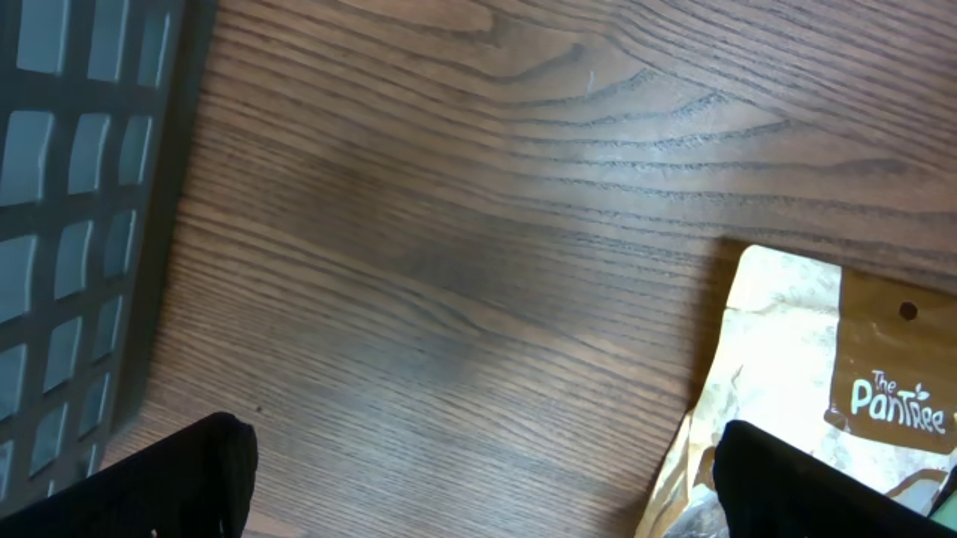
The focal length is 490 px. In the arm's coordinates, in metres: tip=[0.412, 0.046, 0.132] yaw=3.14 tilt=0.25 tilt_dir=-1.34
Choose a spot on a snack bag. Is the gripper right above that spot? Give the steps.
Snack bag: pixel (832, 372)
Going straight down, the gripper lands at: (496, 278)
Gap right in the picture ≈ 0.151 m
Gap up in the picture ≈ -0.037 m
Picture right, in the arm's axes = (cos(yaw), sin(yaw)) = (cos(3.14), sin(3.14)) = (-1.000, 0.002)
Picture up, in the arm's axes = (-sin(yaw), cos(yaw)) = (-0.002, -1.000)
Move = gap right * picture right + gap up * picture up = 0.151 * (-1.000, 0.002) + (-0.037) * (-0.002, -1.000) = (-0.151, 0.037) m
Target = tip + move = (0.412, 0.046) + (-0.151, 0.037) = (0.261, 0.083) m
Length of the move = sqrt((-0.151)^2 + 0.037^2) = 0.155 m
Lined up (within 0.02 m)? 0.155 >= 0.02, so no
